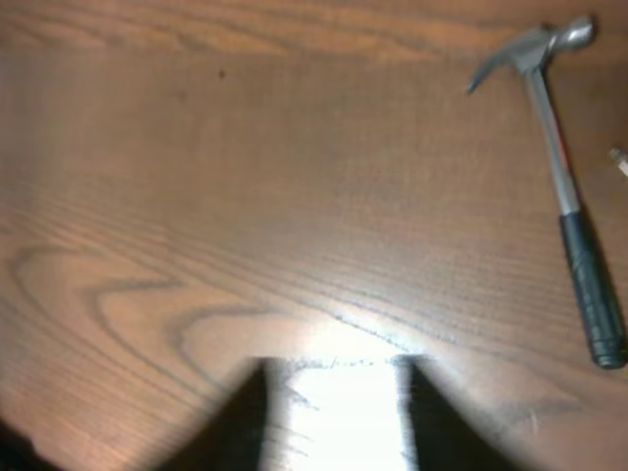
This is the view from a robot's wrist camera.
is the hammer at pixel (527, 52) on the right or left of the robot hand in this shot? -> right
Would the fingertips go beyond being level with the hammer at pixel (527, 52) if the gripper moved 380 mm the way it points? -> yes
